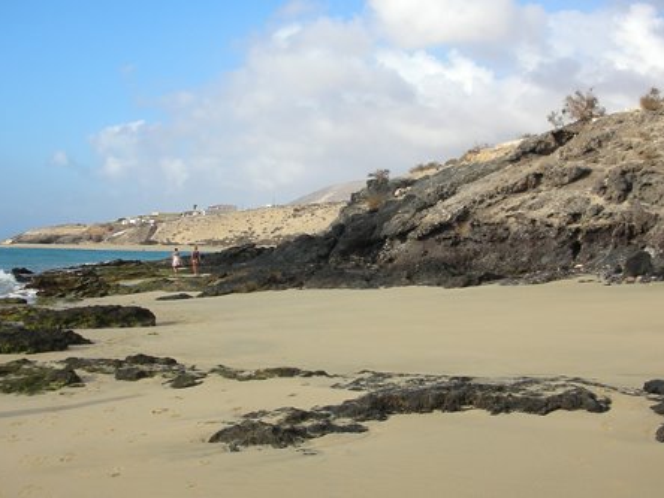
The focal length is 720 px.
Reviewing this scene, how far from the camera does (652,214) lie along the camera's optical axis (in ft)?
58.1

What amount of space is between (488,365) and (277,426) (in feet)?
12.4

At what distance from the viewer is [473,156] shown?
38140 millimetres

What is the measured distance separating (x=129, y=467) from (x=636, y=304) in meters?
9.45

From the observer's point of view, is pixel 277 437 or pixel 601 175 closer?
pixel 277 437

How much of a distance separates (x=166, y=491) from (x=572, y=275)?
45.8 feet

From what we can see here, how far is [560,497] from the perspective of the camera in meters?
4.12

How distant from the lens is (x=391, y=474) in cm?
454

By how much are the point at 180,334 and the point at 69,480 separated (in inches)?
313

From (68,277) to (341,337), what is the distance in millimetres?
16006

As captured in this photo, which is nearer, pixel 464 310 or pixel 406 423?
pixel 406 423

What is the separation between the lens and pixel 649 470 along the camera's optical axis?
4.51 meters

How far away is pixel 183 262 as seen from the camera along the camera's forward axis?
119 feet

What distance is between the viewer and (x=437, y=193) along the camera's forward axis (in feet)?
75.3

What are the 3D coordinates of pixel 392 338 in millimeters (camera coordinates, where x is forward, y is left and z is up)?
(10848, -901, -1343)

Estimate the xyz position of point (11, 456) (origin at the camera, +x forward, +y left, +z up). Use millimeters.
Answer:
(5240, 2392, -1552)

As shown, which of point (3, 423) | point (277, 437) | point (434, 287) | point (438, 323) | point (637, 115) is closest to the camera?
point (277, 437)

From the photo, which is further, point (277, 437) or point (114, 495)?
point (277, 437)

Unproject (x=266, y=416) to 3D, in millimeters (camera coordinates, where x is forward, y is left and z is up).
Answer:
(6017, 547, -1405)

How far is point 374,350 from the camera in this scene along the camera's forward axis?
997cm

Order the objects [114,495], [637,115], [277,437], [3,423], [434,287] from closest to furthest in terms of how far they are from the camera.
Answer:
[114,495] < [277,437] < [3,423] < [434,287] < [637,115]

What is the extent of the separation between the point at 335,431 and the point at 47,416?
2.87 m

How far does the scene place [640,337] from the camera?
378 inches
